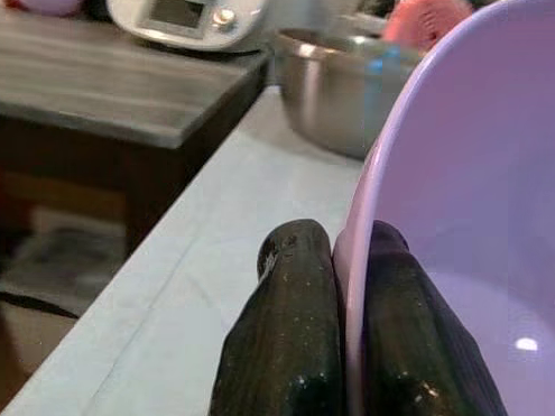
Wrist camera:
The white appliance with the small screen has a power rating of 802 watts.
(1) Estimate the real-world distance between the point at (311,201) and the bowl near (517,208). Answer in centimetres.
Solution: 24.2 cm
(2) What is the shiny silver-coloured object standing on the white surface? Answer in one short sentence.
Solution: It is a metal bowl or pot.
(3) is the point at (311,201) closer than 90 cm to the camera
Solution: Yes
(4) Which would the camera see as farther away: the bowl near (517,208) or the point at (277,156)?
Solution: The point at (277,156)
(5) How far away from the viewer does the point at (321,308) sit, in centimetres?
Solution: 6.4 cm
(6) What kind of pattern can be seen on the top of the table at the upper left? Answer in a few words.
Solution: Streaky wood grain
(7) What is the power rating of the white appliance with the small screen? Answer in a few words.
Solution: 802 watts
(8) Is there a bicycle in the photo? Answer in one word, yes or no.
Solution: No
